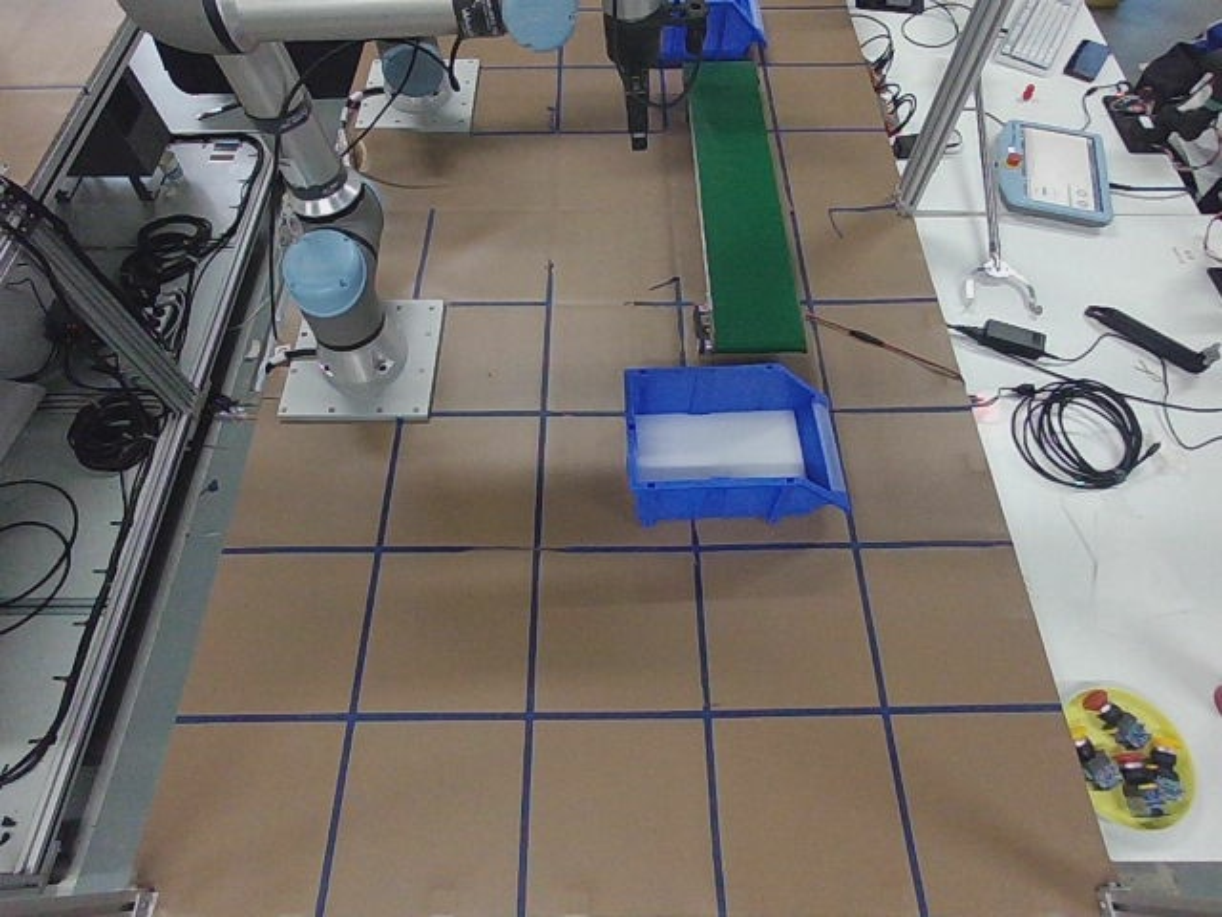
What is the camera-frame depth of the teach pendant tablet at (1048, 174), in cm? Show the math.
Actual span ≈ 24.2 cm
Edge pixels: (991, 169), (1106, 178)
Apparent span = √((1106 − 991)² + (178 − 169)²) = 115 px
Focal length ≈ 700 px
Depth = focal length × actual span / apparent span = 700 × 24.2 / 115 = 147.3 cm
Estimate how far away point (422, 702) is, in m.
0.956
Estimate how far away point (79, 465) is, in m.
1.874
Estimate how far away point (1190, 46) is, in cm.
186.2
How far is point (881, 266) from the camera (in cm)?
133.8
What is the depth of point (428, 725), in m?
0.941
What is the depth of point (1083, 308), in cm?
137.7
